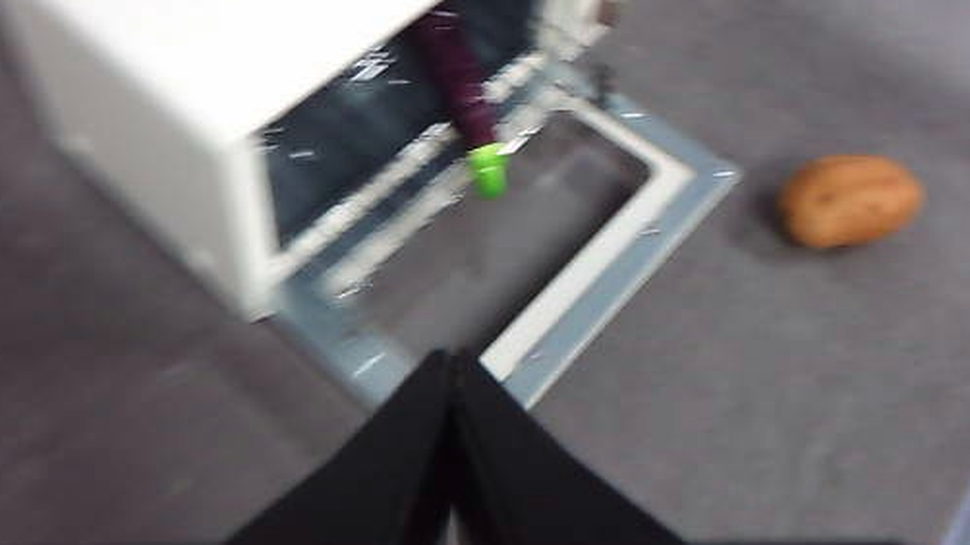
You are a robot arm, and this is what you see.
Operator: So if I just push forward from here, do I pass within 4 cm of the eggplant at x=455, y=89?
(A) No
(B) Yes
Robot: A
